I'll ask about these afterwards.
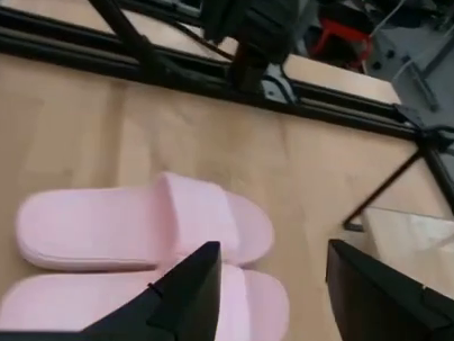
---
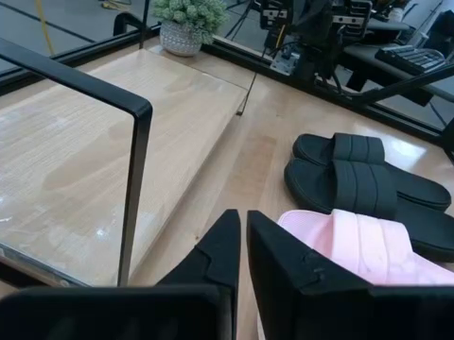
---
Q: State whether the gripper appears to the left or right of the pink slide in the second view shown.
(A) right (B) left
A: (B)
